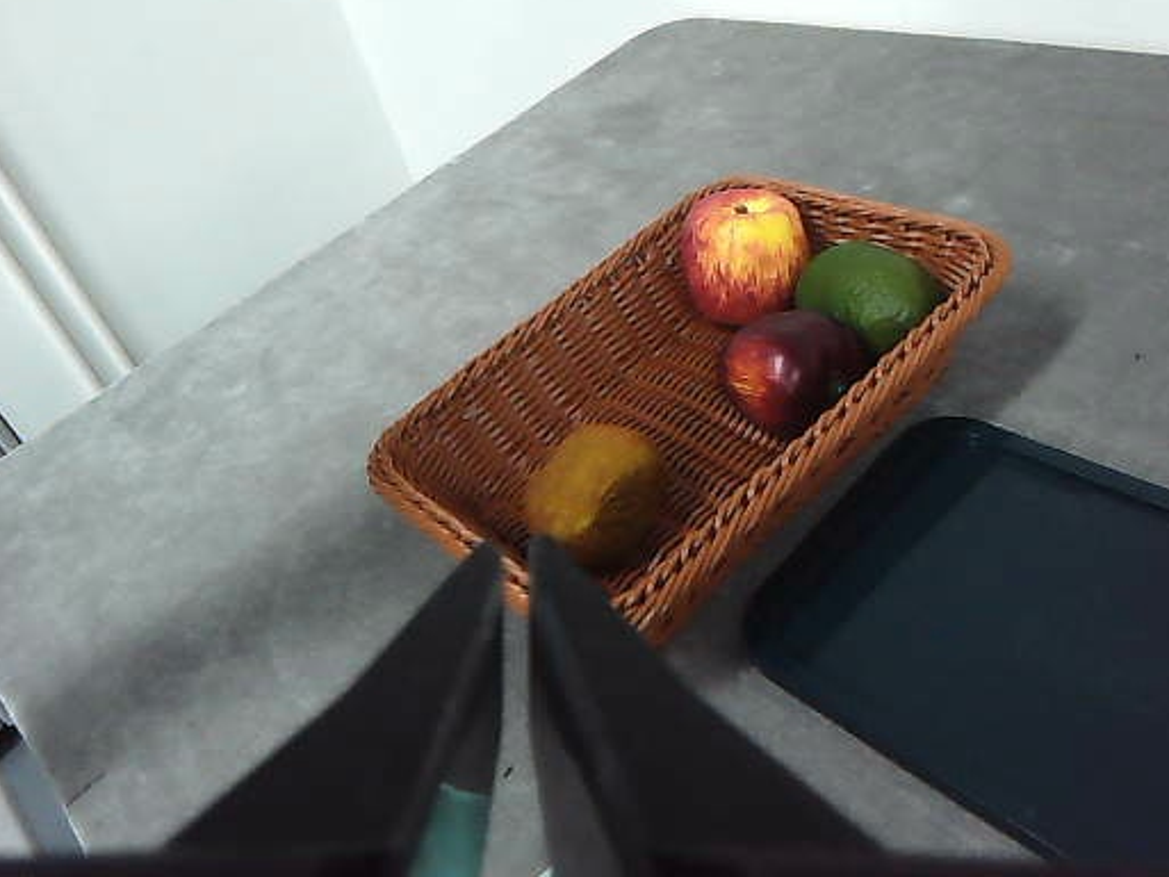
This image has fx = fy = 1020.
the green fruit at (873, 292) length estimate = 6.4 cm
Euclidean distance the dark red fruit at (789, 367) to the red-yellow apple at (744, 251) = 9.1 cm
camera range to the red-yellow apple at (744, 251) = 54.1 cm
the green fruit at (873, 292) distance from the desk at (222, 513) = 38.8 cm
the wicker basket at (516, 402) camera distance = 55.6 cm
